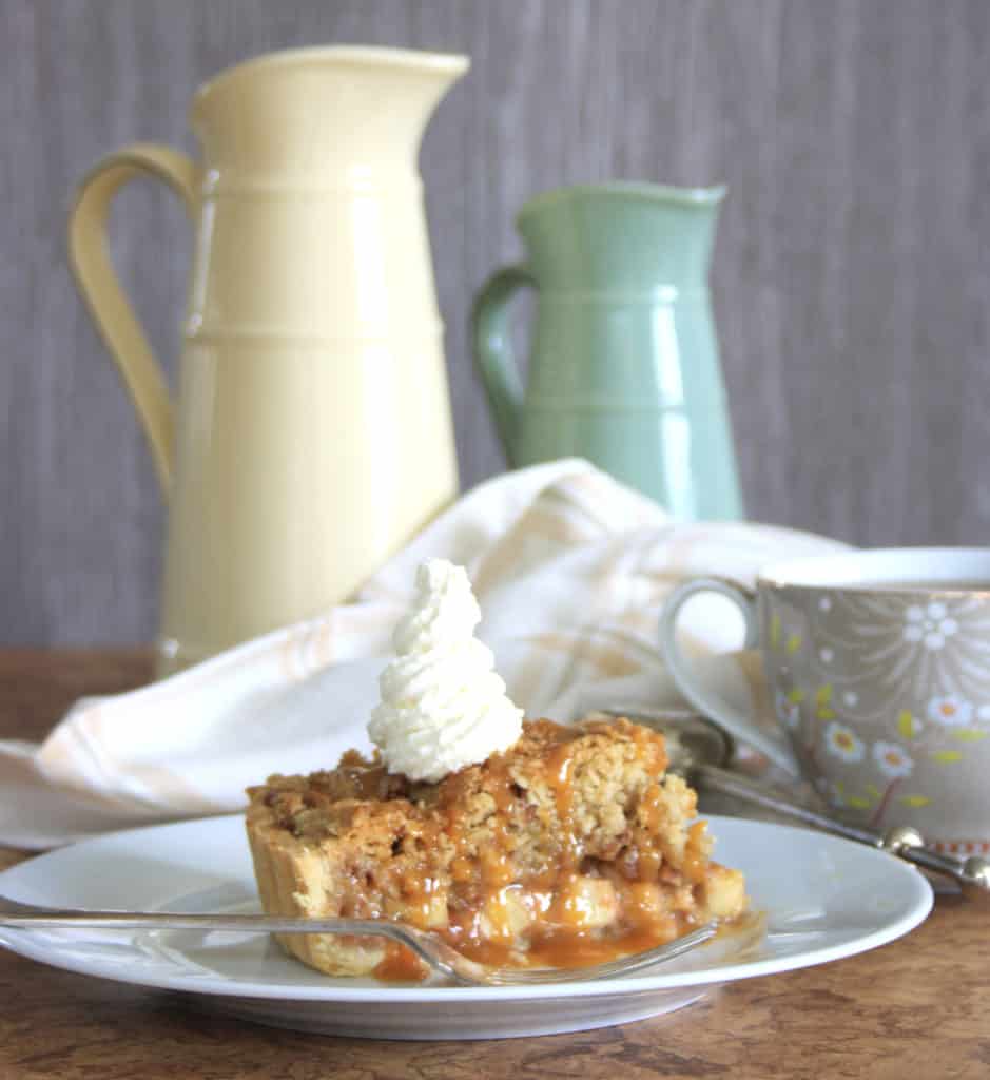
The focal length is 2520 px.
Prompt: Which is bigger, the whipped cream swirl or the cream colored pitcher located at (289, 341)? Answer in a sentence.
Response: Of the cream colored pitcher located at (289, 341) and the whipped cream swirl, the one you would call bigger is the cream colored pitcher.

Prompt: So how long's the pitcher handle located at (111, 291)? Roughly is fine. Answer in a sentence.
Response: Based on the photo, the length of the pitcher handle located at (111, 291) is estimated at 12 cm.

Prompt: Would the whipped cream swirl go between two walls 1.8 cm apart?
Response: No

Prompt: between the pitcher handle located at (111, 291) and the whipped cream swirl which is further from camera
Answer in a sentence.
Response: Comparing how far the pitcher handle located at (111, 291) and the whipped cream swirl are from the camera, the farther is the pitcher handle.

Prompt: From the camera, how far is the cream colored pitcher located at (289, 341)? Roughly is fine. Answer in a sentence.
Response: By my estimate, the cream colored pitcher located at (289, 341) is 85 cm from the camera.

